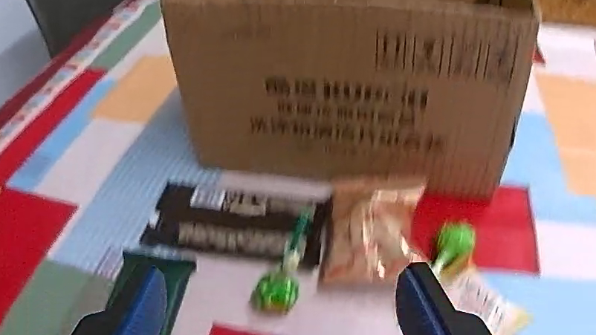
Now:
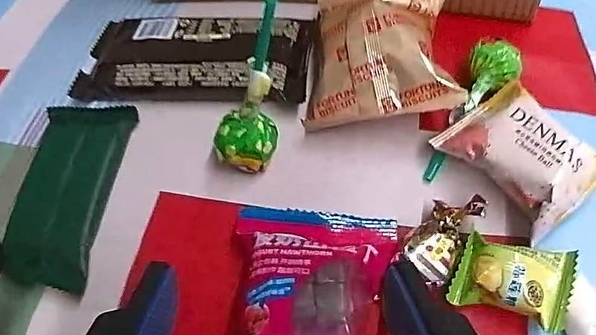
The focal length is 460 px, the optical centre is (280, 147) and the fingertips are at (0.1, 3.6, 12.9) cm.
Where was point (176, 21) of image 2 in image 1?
[223, 193]
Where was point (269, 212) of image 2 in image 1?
out of view
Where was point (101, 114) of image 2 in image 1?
[168, 263]
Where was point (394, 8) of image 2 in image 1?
[385, 203]
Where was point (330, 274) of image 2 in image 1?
out of view
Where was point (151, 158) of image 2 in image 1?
[206, 299]
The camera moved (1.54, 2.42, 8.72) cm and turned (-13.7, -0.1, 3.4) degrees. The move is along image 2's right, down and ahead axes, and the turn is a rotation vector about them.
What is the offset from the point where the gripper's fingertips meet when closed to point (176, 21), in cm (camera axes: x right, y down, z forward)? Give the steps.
Match in image 1: (223, 193)
Lens distortion: too large to triangulate
Estimated depth ≈ 23.1 cm
Right of the camera ≈ -5.5 cm
Down from the camera ≈ -6.6 cm
From the fingertips = (right, down, depth) - fingertips = (-5.5, -6.6, 23.1) - (0.1, 3.6, 12.9) = (-5.6, -10.2, 10.2) cm
Between the fingers? no
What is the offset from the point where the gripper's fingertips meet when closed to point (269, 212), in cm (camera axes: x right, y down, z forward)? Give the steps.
Match in image 1: out of view, so can't triangulate
Estimated depth ≈ 16.4 cm
Right of the camera = (x - centre x) · depth / focal length = (269 - 280) · 16.4 / 460 = -0.4 cm
Down from the camera = (y - centre y) · depth / focal length = (212 - 147) · 16.4 / 460 = 2.3 cm
From the fingertips = (right, down, depth) - fingertips = (-0.4, 2.3, 16.4) - (0.1, 3.6, 12.9) = (-0.5, -1.3, 3.5) cm
Between the fingers? no
